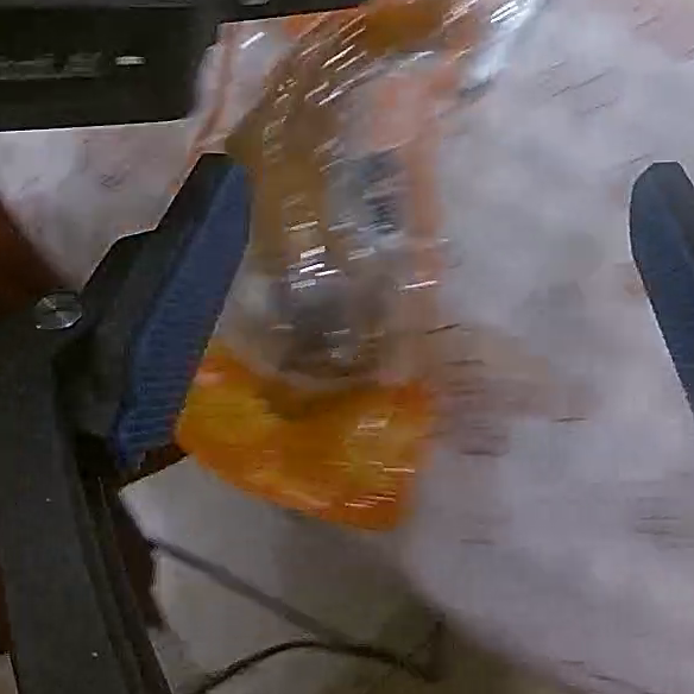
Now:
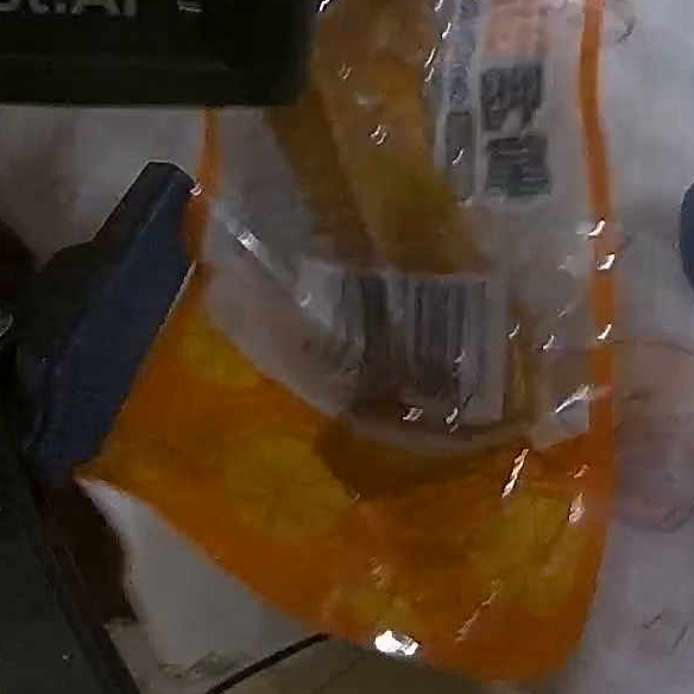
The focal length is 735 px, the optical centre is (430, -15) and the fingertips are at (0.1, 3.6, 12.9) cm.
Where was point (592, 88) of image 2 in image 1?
[436, 165]
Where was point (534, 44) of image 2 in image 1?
[400, 137]
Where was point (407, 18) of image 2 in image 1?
[319, 123]
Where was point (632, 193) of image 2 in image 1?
[462, 234]
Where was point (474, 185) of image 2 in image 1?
[356, 228]
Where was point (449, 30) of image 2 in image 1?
[342, 128]
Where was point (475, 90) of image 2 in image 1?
[359, 167]
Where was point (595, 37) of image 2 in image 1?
[444, 131]
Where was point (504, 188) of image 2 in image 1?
[374, 230]
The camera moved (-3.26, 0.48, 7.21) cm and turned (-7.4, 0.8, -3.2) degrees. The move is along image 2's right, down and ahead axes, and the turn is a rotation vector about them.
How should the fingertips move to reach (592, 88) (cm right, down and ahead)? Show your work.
In image 1: (436, 165)
Lens distortion: small
Without the rotation = (436, 165) rotated by (7.4, -0.8, 3.2) degrees = (418, 67)
Shift in x = 418 − 592 = -174 px
Pixels from centre = 418 − 430 = -12 px
Depth = (focal length × move right − pixels from centre × move ahead) ÷ shift = (735 × (-3.26) − (-12) × 7.21) ÷ (-174) = (-2396.1 − (-86.52)) ÷ (-174) = -2309.58 ÷ (-174) = 13.3 cm
Right of the camera = (x − centre x) × depth ÷ focal length = (592 − 430) × 13.3 ÷ 735 = 2.9 cm
Down from the camera = (y − centre y) × depth ÷ focal length = (88 − (-15)) × 13.3 ÷ 735 = 1.9 cm
Offset = (right, down, depth) − fingertips = (2.9, 1.9, 13.3) − (0.1, 3.6, 12.9) = (2.8, -1.7, 0.4) cm
Between the fingers? maybe
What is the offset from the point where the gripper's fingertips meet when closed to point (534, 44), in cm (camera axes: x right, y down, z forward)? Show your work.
In image 1: (400, 137)
Lens distortion: small
Without the rotation = (400, 137) rotated by (7.4, -0.8, 3.2) degrees = (385, 38)
Shift in x = 385 − 534 = -149 px
Pixels from centre = 385 − 430 = -45 px
Depth = (focal length × move right − pixels from centre × move ahead) ÷ shift = (735 × (-3.26) − (-45) × 7.21) ÷ (-149) = (-2396.1 − (-324.45)) ÷ (-149) = -2071.65 ÷ (-149) = 13.9 cm
Right of the camera = (x − centre x) × depth ÷ focal length = (534 − 430) × 13.9 ÷ 735 = 2.0 cm
Down from the camera = (y − centre y) × depth ÷ focal length = (44 − (-15)) × 13.9 ÷ 735 = 1.1 cm
Offset = (right, down, depth) − fingertips = (2.0, 1.1, 13.9) − (0.1, 3.6, 12.9) = (1.9, -2.5, 1.0) cm
Between the fingers? no
